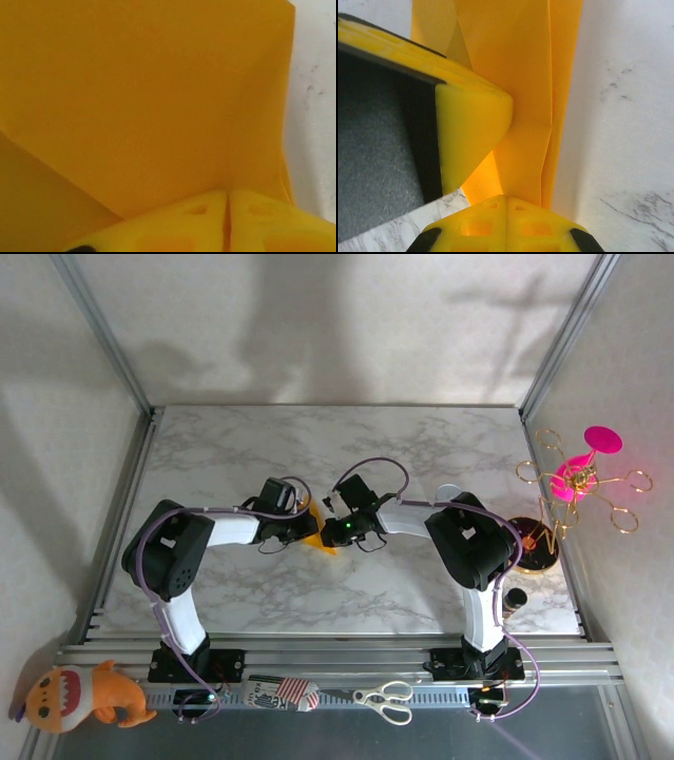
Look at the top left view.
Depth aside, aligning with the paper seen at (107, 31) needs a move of 0.021 metres to the left and 0.049 metres up.
